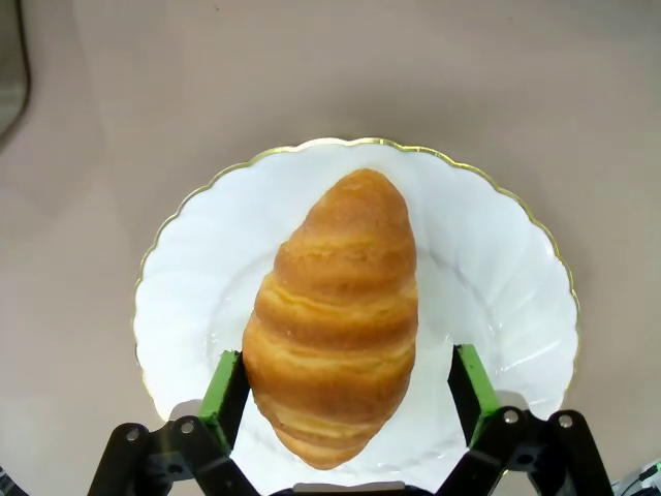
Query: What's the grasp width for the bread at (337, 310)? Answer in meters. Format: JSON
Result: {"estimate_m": 0.060}
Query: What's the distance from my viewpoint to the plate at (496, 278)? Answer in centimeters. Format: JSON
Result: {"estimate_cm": 14.3}
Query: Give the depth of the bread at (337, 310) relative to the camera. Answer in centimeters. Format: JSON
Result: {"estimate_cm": 11.9}
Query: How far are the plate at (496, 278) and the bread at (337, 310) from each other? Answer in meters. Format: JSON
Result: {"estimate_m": 0.070}
